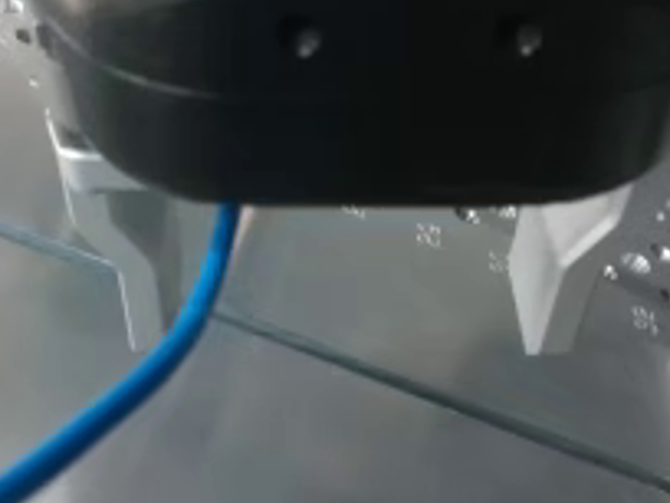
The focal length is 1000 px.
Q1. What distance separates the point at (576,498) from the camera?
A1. Around 20.2 cm.

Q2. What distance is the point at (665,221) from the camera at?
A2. Around 30.4 cm.

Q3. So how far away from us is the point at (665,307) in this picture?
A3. Around 26.8 cm.

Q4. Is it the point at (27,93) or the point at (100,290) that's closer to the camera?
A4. The point at (100,290).

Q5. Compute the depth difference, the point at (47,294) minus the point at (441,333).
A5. Around -3.8 cm.

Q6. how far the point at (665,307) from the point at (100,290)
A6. Around 15.2 cm.

